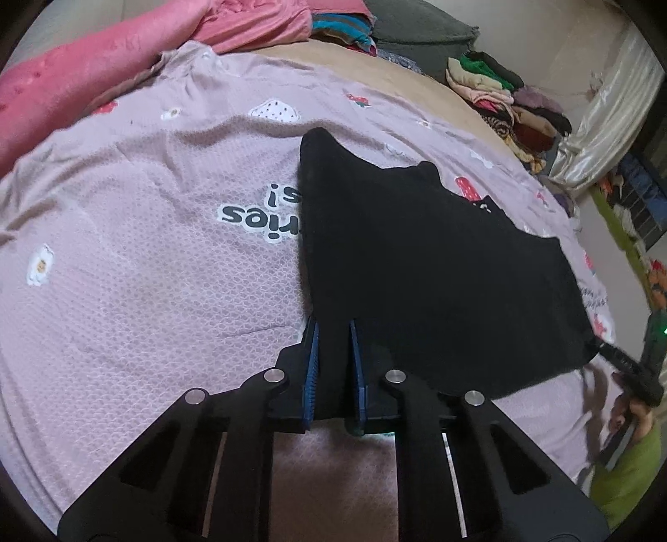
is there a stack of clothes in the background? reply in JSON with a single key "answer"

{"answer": "yes"}

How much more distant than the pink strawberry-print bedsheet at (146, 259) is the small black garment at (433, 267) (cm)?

5.5 cm.

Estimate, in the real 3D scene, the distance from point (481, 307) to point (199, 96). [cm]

42.8 cm.

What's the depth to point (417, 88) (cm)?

84.4 cm.

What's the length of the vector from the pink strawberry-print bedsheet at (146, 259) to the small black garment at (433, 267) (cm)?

20.8 cm.

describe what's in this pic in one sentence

A two-jawed gripper is over a black garment laid on a pale pink strawberry-print sheet, with a second gripper held by a person in a green sleeve at the right and a pile of folded clothes in the back.

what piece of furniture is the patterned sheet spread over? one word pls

Bed

